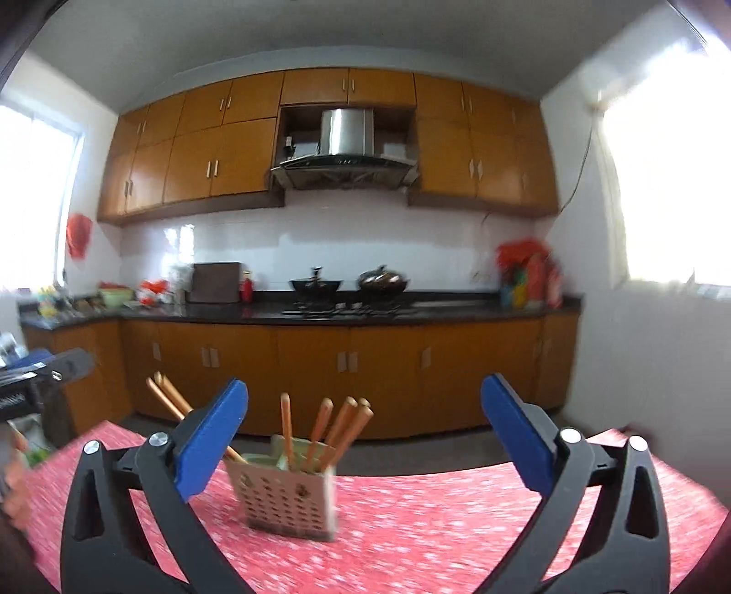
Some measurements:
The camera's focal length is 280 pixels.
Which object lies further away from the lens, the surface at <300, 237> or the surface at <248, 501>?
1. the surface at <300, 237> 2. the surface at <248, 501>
1. the surface at <300, 237>
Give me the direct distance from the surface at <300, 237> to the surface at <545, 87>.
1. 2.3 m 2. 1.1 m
1. 2.3 m
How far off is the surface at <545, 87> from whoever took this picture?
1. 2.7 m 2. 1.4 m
2. 1.4 m
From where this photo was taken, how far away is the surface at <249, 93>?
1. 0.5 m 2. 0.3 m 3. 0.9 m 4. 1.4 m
4. 1.4 m
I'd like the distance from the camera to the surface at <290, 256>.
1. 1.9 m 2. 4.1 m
1. 1.9 m
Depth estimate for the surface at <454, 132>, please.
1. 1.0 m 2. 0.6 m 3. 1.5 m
3. 1.5 m
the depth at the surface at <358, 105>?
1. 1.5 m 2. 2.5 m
1. 1.5 m
